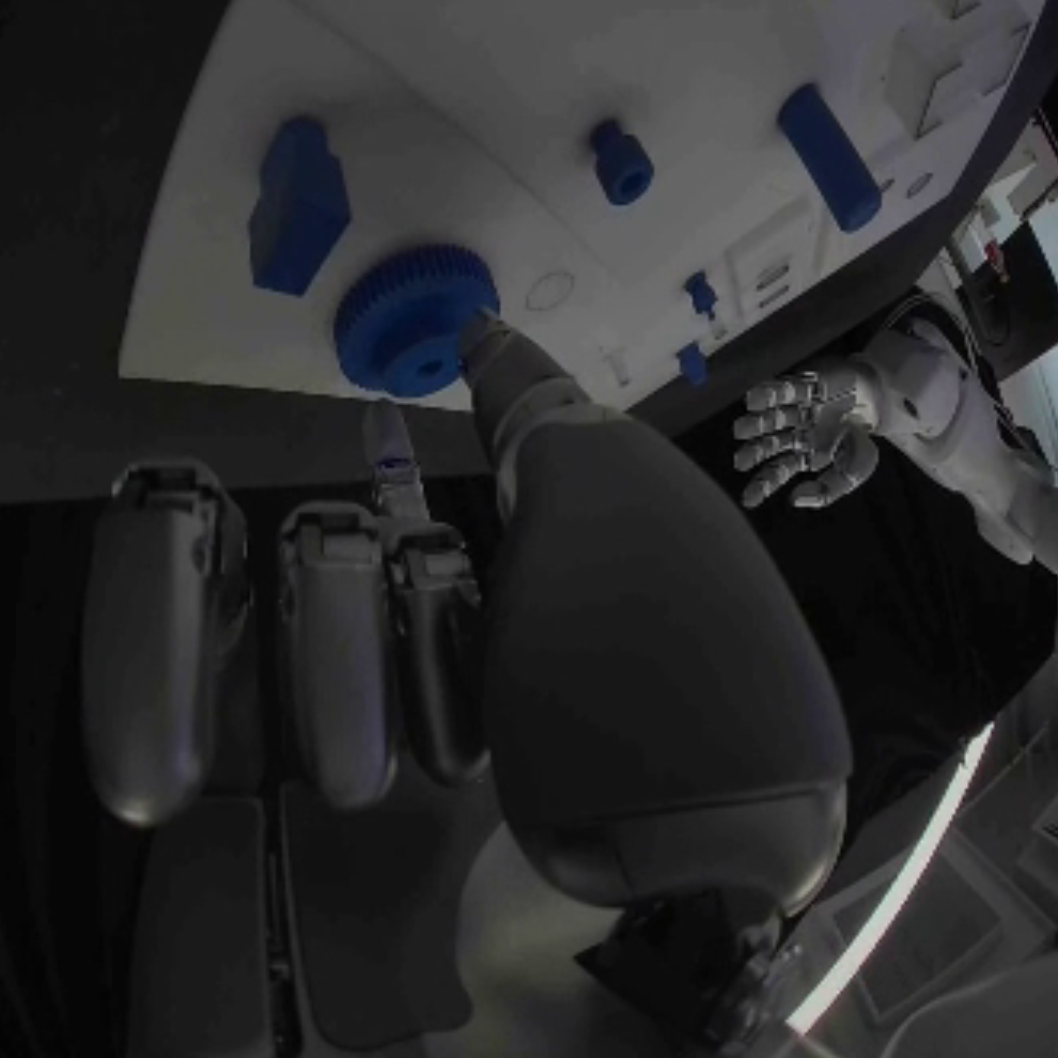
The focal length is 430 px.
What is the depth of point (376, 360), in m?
0.142
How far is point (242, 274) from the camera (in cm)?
10.5
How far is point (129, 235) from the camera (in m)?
0.083
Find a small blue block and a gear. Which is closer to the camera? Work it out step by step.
Small blue block: pixel (296, 206), depth ≈ 6.9 cm
Gear: pixel (415, 319), depth ≈ 13.4 cm
Comparison: 6.9 < 13.4
Closer: small blue block
